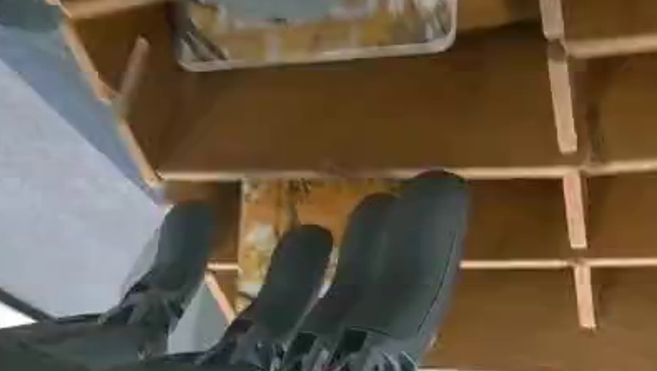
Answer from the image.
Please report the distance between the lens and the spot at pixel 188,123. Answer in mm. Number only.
190
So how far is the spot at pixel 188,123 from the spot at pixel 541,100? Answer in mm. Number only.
89
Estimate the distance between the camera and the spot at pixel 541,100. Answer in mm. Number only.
155
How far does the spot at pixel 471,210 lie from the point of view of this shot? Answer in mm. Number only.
178
